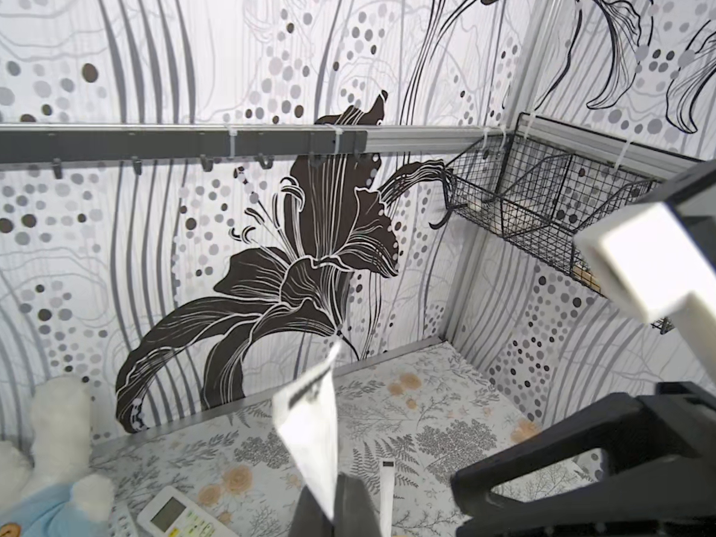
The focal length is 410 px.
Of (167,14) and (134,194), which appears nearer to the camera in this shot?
(167,14)

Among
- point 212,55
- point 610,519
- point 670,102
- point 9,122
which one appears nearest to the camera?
point 610,519

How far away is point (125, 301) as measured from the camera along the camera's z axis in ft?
1.707

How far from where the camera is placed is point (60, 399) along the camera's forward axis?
46.3 cm

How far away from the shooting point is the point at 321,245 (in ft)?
2.166

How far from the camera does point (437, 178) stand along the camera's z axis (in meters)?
0.730

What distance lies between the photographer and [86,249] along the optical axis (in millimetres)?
465

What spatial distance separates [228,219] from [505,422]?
0.577 metres

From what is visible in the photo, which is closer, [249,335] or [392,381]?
[249,335]

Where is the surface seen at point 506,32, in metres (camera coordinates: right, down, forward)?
(0.229, -0.345, 0.655)

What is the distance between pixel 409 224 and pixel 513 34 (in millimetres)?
321

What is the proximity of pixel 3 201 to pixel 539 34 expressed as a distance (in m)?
0.767

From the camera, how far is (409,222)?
746 millimetres

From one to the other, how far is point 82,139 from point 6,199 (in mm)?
112

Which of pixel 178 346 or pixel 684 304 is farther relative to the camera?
pixel 178 346

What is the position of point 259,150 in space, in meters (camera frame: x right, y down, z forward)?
(-0.120, -0.133, 0.483)

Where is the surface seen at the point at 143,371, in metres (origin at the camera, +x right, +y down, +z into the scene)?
(-0.318, 0.143, 0.580)

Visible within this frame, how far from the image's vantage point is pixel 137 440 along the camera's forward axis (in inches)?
23.31

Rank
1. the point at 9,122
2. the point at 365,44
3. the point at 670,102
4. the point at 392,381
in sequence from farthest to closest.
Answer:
the point at 392,381
the point at 670,102
the point at 365,44
the point at 9,122

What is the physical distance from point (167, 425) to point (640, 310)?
668 millimetres

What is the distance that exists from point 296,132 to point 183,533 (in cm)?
47.7

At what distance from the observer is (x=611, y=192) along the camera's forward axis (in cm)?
62.8

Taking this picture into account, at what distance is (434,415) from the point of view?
0.731 meters
